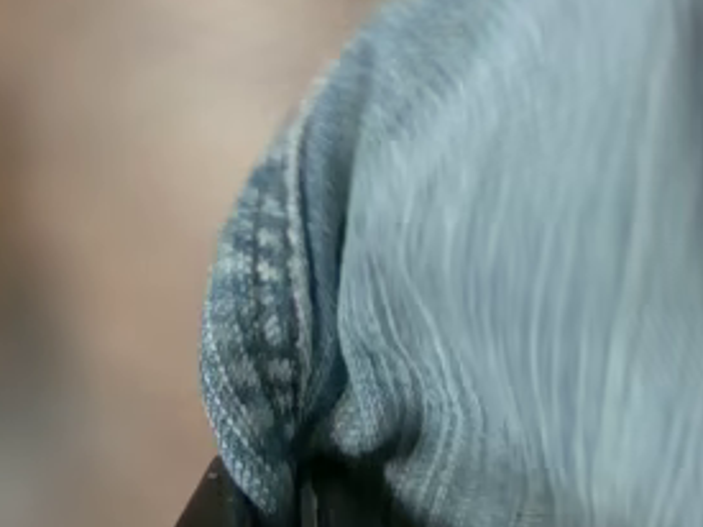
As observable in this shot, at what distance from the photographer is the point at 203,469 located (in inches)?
10.34

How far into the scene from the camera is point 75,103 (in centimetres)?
29.2

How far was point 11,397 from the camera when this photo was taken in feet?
0.951

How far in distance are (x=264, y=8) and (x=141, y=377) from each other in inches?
5.06

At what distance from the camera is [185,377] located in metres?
0.267

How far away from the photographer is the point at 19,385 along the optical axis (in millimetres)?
289

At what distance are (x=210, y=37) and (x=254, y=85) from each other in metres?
0.026

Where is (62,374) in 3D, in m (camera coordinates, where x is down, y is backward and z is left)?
(0.038, -0.284, 0.100)

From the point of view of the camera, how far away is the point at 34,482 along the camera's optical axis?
0.283m

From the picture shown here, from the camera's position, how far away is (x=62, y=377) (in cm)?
28.3

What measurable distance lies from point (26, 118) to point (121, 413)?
115 millimetres

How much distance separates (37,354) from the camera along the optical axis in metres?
0.288

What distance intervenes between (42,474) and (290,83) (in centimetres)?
15.7

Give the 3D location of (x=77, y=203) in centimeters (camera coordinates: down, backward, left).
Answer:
(-2.1, -28.8, 9.7)

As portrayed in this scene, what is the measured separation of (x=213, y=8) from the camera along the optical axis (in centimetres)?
27.6

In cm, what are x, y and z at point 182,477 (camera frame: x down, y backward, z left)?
(6.7, -26.4, 5.4)

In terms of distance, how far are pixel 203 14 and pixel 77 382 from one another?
0.133 m
